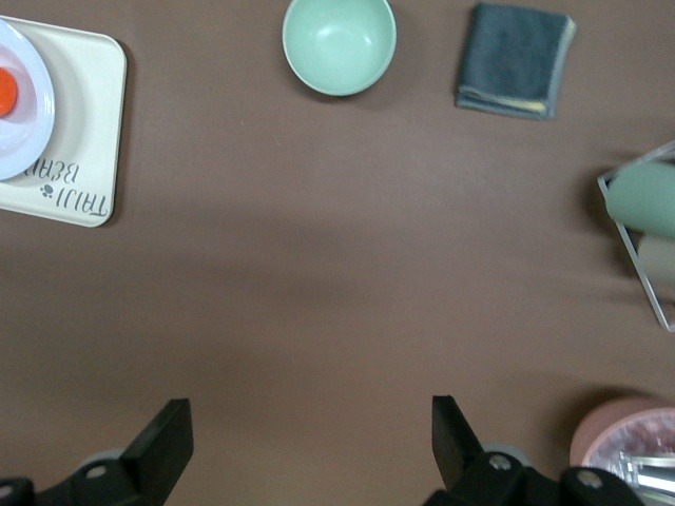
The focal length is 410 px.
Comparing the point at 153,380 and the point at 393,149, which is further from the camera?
the point at 153,380

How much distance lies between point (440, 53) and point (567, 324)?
0.405 metres

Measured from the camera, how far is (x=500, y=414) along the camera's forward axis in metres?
0.591

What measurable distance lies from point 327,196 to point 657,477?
1.828 ft

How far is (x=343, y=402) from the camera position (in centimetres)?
61.0

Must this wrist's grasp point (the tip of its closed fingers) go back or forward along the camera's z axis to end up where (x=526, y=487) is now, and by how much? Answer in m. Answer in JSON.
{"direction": "back", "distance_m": 0.066}

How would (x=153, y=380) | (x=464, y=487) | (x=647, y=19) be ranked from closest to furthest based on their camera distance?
(x=464, y=487) → (x=647, y=19) → (x=153, y=380)

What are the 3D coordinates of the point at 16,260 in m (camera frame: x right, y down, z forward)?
(-0.497, 0.010, 0.621)

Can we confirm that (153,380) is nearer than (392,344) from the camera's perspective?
No

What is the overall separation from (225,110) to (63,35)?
9.78 inches

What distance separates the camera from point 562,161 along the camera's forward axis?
1.740ft

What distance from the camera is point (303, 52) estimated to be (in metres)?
0.520

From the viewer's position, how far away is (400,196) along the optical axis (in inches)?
21.90

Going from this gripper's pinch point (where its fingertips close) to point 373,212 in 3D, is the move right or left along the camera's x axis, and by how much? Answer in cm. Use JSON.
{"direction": "right", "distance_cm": 5.7}

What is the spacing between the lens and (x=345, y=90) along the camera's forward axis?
0.510 m

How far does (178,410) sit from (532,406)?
22.89 inches

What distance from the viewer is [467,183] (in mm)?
546

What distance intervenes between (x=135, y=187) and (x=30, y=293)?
0.811 feet

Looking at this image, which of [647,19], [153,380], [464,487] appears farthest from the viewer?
[153,380]

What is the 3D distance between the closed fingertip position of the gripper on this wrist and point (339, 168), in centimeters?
43.2

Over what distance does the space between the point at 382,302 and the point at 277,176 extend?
0.229 meters

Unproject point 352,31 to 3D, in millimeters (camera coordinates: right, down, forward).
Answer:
(16, -288, 522)

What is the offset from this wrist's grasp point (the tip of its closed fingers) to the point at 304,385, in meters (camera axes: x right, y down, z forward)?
(-0.043, 0.136, 0.448)

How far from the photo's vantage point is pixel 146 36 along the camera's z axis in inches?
21.80

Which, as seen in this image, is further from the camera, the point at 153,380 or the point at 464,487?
the point at 153,380

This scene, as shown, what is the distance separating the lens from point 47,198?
1.963 feet

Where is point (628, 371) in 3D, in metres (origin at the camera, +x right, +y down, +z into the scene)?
(0.402, 0.164, 0.564)
